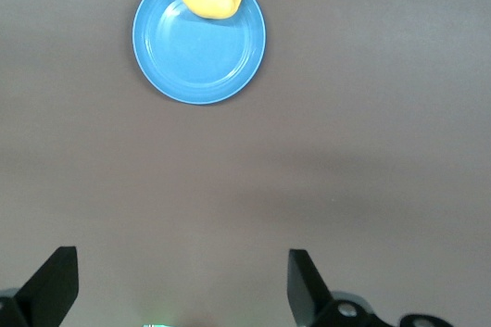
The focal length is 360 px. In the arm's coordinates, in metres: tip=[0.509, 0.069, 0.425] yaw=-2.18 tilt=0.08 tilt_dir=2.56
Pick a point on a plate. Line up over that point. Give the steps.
Plate: pixel (198, 55)
Spot straight below the gripper: (199, 110)
Gap right in the picture ≈ -0.001 m
Gap up in the picture ≈ 0.090 m
Picture right, in the arm's axes = (cos(yaw), sin(yaw)) = (cos(-2.18), sin(-2.18)) = (-0.572, -0.820)
Picture up, in the arm's axes = (-sin(yaw), cos(yaw)) = (0.820, -0.572)
Move = gap right × picture right + gap up × picture up = -0.001 × (-0.572, -0.820) + 0.090 × (0.820, -0.572) = (0.074, -0.051) m
Target = tip + move = (0.509, 0.069) + (0.074, -0.051) = (0.583, 0.018) m
Distance to move = √(0.074² + (-0.051)²) = 0.090 m
Already lined up (within 0.02 m)? 0.090 ≥ 0.02, so no
